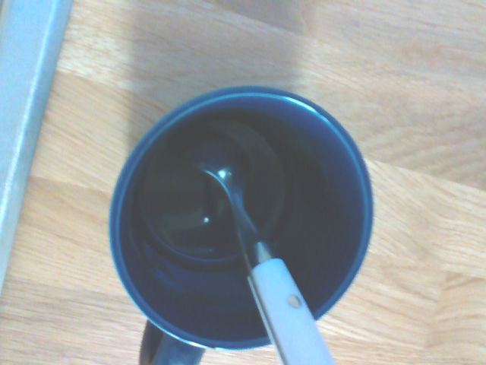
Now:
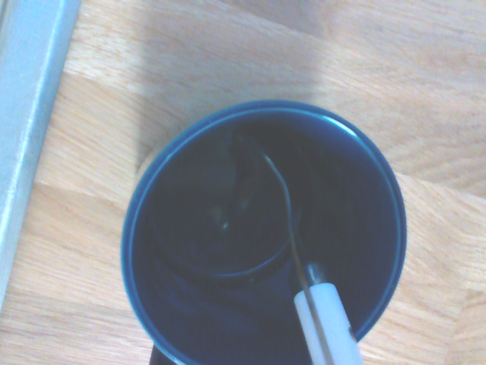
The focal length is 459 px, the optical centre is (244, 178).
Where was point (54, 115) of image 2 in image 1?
[48, 112]
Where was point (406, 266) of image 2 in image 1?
[386, 250]
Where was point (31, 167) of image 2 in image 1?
[27, 161]
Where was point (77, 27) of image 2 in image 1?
[69, 28]
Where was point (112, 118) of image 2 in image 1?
[102, 113]
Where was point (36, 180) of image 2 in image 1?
[32, 173]
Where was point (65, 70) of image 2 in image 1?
[58, 68]
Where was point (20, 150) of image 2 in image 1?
[16, 145]
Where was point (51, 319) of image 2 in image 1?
[48, 306]
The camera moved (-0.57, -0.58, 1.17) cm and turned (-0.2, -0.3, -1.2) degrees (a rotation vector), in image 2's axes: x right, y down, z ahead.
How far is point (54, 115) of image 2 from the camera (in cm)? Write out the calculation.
Match in image 1: (48, 112)
Lens distortion: small
With the camera's turn undone = (48, 112) rotated by (0.2, 0.3, 1.2) degrees = (52, 106)
Shift in y = 106 − 115 = -9 px, too small to triangulate
Depth ≈ 20.2 cm
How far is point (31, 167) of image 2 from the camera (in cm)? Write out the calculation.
Match in image 1: (27, 161)
Lens distortion: small
With the camera's turn undone = (27, 161) rotated by (0.2, 0.3, 1.2) degrees = (30, 155)
Shift in y = 155 − 167 = -12 px
Pixels from centre = 155 − 178 = -23 px
Depth = (focal length × move down − pixels from centre × move ahead) ÷ shift = (459 × (-0.58) − (-23) × 1.17) ÷ (-12) = (-266.22 − (-26.91)) ÷ (-12) = -239.31 ÷ (-12) = 19.9 cm
